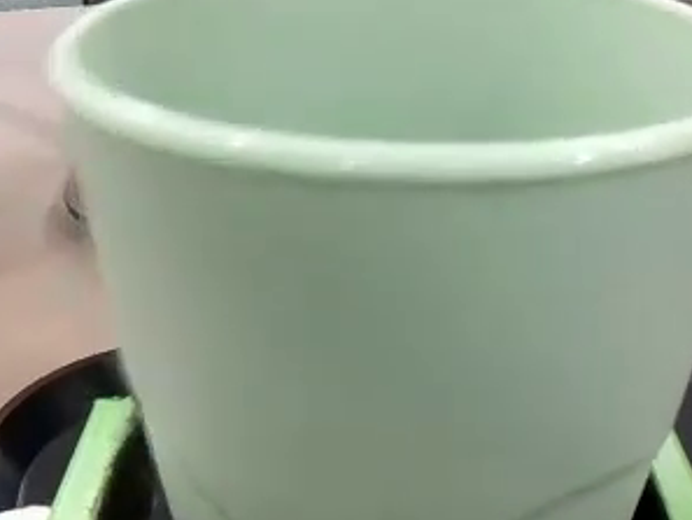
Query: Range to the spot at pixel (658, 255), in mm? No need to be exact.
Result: 67 mm.
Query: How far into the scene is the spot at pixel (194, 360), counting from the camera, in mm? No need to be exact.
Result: 73 mm.
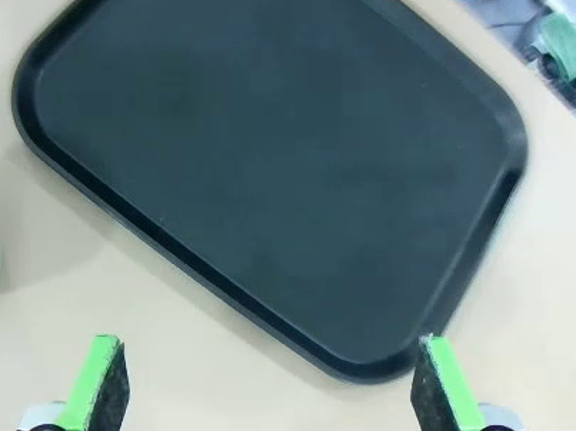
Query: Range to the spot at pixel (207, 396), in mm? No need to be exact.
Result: 321 mm.
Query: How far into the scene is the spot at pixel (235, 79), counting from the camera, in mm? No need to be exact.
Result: 349 mm.
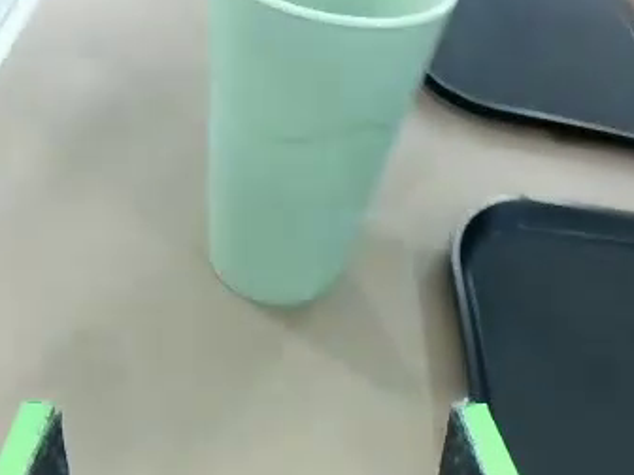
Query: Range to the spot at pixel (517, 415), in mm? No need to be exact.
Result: 300 mm.
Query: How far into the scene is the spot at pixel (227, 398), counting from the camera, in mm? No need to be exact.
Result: 284 mm.
